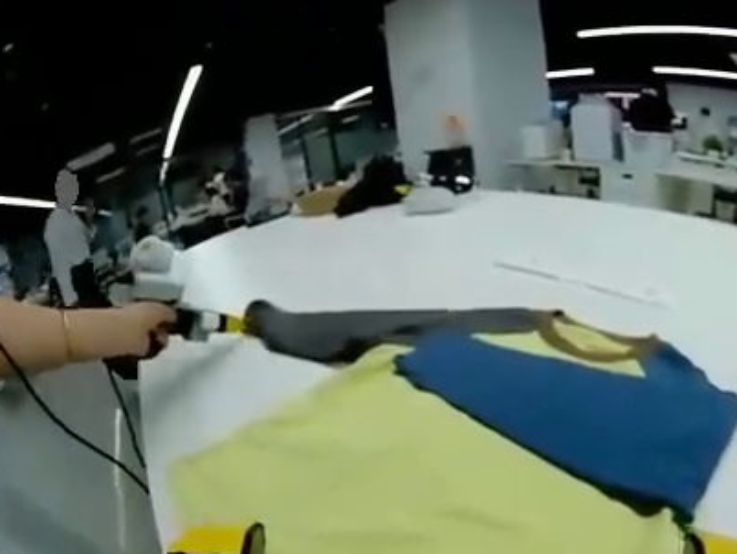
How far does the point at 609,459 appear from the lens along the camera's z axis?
20.3 centimetres

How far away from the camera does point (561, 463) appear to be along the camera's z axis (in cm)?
21.7

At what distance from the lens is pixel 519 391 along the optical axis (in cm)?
29.7

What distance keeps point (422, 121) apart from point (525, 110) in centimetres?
93.4

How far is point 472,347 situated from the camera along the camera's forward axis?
37.5 centimetres

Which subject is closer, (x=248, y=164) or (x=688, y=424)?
(x=688, y=424)

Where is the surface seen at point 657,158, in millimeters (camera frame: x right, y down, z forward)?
(1668, -831, 1835)

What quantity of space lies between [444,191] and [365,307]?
0.677 metres

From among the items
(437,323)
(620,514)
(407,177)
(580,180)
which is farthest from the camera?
(580,180)

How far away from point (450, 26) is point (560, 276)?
324.0 centimetres

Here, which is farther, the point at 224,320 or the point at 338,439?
the point at 224,320

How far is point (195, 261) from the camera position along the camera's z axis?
1.356m

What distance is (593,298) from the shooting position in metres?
0.443

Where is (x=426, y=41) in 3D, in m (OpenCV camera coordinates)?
(0.373, -2.208, 3.126)

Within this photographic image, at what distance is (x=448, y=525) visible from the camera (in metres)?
0.202

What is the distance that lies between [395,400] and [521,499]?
0.155 m

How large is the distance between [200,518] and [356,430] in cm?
15.6

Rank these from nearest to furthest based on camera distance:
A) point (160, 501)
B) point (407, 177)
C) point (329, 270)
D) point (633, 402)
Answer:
point (633, 402)
point (160, 501)
point (329, 270)
point (407, 177)

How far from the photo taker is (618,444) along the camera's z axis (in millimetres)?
211

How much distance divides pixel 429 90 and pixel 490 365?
344.3cm

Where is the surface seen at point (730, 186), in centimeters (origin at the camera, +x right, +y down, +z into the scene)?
(194.7, -66.1, 146.2)

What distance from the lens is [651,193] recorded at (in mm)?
1855
